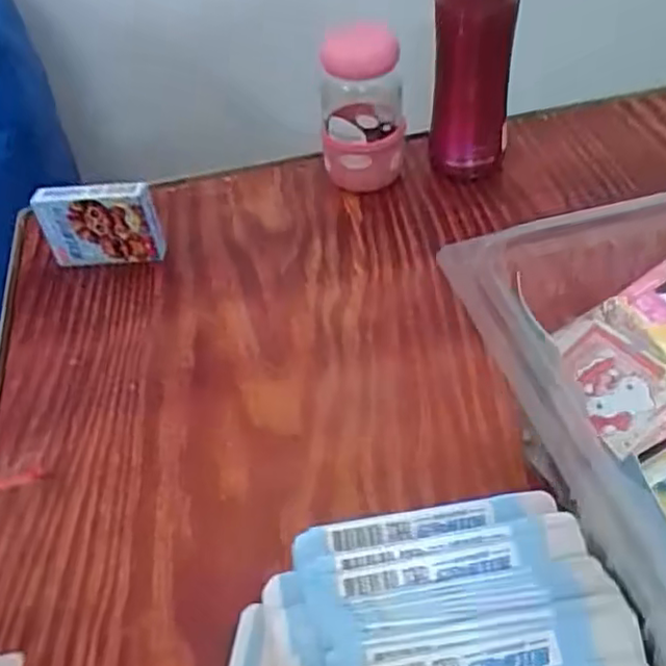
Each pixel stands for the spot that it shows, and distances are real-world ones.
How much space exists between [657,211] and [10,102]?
1.905ft

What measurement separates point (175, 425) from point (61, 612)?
0.432 ft

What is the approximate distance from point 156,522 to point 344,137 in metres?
0.361

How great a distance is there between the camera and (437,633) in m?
0.298

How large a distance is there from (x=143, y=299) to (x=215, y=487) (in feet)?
0.644

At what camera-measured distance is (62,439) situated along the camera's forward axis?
459 millimetres

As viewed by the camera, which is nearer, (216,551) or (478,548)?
(478,548)

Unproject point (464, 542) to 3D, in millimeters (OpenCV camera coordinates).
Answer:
(62, 99, 322)

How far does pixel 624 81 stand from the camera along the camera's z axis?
2.920 feet

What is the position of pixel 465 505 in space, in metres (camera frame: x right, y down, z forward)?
(0.068, 0.088, 0.348)

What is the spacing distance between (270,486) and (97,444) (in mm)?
123

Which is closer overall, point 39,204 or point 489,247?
point 489,247

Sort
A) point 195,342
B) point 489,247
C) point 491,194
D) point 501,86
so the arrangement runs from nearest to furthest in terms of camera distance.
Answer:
point 489,247
point 195,342
point 501,86
point 491,194

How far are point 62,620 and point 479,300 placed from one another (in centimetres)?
28.4

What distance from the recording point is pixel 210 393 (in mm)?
472

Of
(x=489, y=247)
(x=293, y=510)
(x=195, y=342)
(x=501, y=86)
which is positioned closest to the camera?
(x=489, y=247)

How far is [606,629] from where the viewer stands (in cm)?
29.4

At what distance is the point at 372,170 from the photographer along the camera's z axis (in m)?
0.616

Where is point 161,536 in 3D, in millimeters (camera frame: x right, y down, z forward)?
(-100, 119, 401)

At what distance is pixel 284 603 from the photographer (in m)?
0.323

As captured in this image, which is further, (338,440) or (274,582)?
(338,440)

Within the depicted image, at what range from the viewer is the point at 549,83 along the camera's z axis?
0.866m

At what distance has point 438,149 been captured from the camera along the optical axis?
2.076 feet
